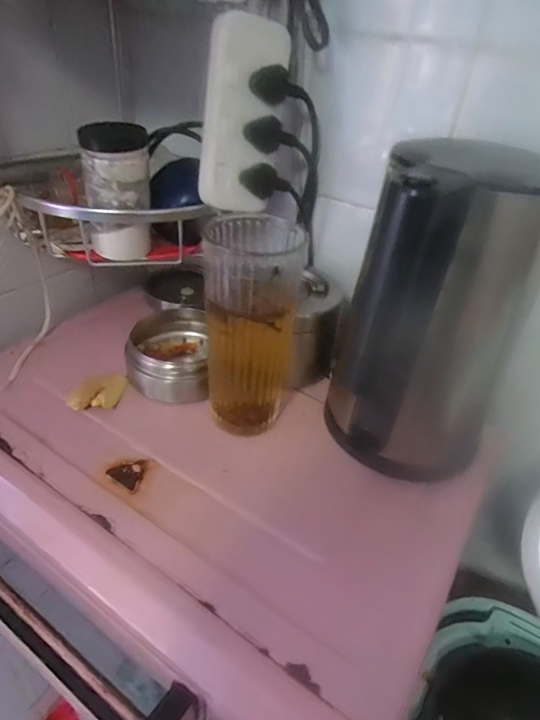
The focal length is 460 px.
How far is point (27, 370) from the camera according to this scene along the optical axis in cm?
49.0

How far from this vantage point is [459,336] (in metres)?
0.365

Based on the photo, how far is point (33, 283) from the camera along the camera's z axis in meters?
0.557

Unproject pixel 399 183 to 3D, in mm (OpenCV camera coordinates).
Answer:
(73, -99, 261)

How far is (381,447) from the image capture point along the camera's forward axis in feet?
1.305

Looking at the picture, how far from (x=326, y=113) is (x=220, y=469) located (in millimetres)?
375

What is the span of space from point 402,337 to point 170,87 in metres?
0.514

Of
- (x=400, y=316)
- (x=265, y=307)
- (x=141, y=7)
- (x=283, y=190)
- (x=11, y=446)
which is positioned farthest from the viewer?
(x=141, y=7)

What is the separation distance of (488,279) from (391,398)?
11.4 centimetres

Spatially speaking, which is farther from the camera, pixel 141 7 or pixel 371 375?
pixel 141 7

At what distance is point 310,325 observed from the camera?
0.471m

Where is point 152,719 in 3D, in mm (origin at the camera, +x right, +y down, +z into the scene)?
(-75, 229, 295)

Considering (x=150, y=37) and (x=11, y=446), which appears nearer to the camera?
(x=11, y=446)

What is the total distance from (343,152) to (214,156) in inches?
5.67

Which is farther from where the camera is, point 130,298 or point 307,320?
point 130,298

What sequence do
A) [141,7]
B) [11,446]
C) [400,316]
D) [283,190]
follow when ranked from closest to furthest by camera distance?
[400,316] → [11,446] → [283,190] → [141,7]

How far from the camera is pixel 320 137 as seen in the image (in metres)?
0.495

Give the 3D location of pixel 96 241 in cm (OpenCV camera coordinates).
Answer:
(-18.0, -12.4, 48.4)

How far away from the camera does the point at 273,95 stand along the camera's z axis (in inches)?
17.33

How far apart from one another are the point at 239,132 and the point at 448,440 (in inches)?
13.52

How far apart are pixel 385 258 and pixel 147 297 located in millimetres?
411

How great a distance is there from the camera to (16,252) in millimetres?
512

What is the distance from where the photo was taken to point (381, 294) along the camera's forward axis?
290mm
